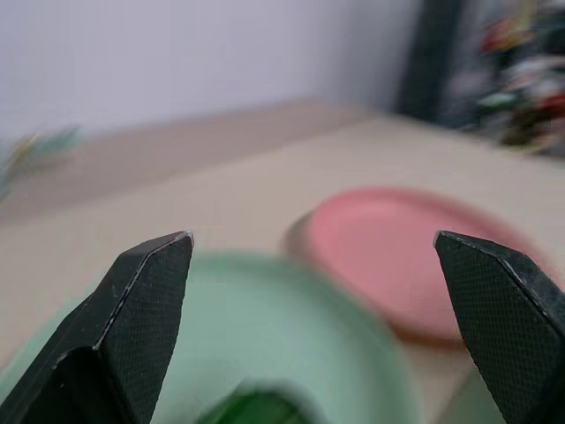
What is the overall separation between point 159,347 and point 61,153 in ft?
1.530

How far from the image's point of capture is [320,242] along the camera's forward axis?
0.296 m

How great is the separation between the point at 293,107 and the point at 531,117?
837mm

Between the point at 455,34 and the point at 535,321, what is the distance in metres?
1.030

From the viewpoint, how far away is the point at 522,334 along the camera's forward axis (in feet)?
0.215

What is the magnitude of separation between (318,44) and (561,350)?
0.872 m

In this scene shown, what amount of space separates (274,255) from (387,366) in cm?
13.0

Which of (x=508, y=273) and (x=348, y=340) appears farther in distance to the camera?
(x=348, y=340)

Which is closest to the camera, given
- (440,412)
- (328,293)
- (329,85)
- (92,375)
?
(92,375)

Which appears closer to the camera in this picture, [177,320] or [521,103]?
[177,320]

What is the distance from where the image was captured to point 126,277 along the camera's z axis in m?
0.068

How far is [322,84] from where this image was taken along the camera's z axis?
0.888 metres

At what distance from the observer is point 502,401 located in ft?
0.231

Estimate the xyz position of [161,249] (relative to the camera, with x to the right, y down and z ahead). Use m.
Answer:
(-0.028, 0.008, 0.080)

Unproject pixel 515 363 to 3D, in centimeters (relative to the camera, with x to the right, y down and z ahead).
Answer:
(4.6, 3.0, 6.7)

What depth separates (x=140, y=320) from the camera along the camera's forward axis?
6.8 cm

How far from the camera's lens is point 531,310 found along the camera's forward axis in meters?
0.064

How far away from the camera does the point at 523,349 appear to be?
6.5cm

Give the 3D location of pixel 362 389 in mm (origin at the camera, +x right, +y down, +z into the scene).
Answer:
(42, 94, 184)

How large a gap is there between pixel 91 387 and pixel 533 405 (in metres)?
0.078

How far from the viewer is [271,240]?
0.309 m

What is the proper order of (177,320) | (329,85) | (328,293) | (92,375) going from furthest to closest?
1. (329,85)
2. (328,293)
3. (177,320)
4. (92,375)

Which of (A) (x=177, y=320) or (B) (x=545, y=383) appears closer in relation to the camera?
(B) (x=545, y=383)
